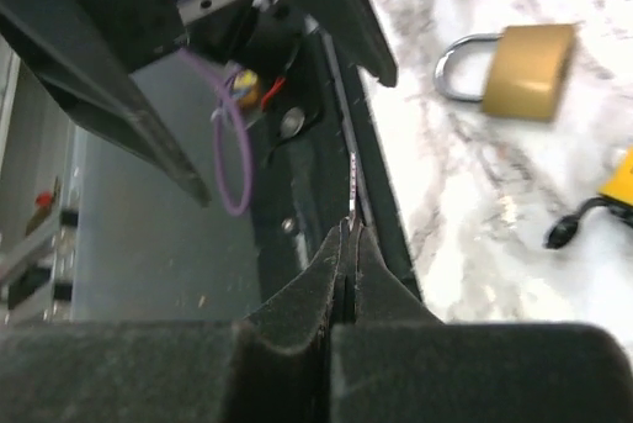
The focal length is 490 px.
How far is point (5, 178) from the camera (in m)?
2.209
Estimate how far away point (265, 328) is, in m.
0.074
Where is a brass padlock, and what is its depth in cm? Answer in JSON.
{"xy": [532, 57], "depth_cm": 31.6}
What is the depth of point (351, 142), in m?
0.429
